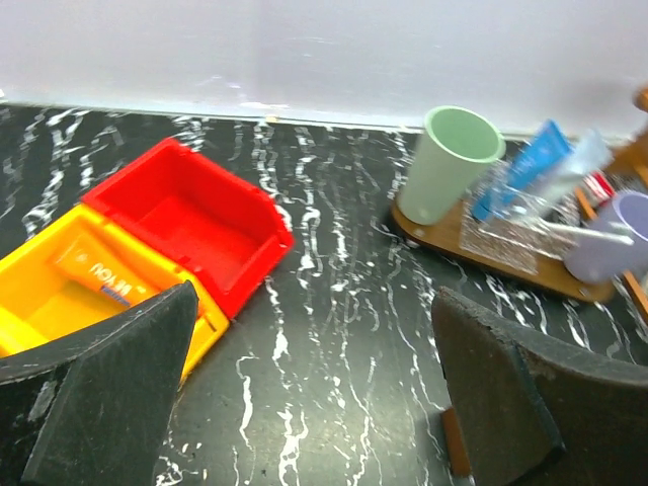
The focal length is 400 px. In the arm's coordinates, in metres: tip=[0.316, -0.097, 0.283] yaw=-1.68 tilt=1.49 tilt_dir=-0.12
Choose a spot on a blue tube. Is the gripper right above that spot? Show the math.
Blue tube: pixel (532, 167)
Spot straight below the gripper: (256, 432)
Offset right in the picture ≈ 0.271 m
Offset up in the picture ≈ 0.259 m
Picture right, in the arm's axes = (cos(yaw), sin(yaw)) = (cos(-1.68), sin(-1.68)) = (-0.109, -0.994)
Picture up, in the arm's axes = (-sin(yaw), cos(yaw)) = (0.994, -0.109)
Move = offset right × picture right + offset up × picture up = 0.271 × (-0.109, -0.994) + 0.259 × (0.994, -0.109) = (0.228, -0.298) m
Target = tip + move = (0.316, -0.097) + (0.228, -0.298) = (0.544, -0.395) m
Length of the move = √(0.228² + (-0.298)²) = 0.375 m
Lined up (within 0.02 m)? 0.375 ≥ 0.02, so no
